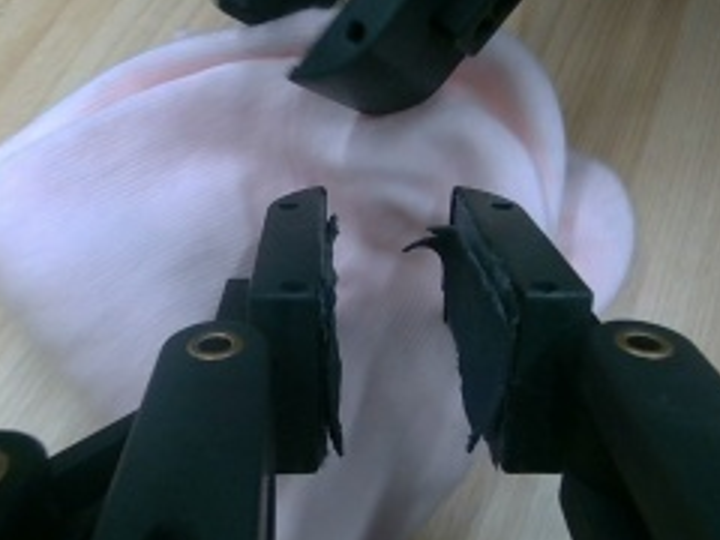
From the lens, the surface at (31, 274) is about 10 cm away.
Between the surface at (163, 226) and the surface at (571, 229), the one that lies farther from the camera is the surface at (571, 229).
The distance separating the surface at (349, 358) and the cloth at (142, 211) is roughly 4 cm.
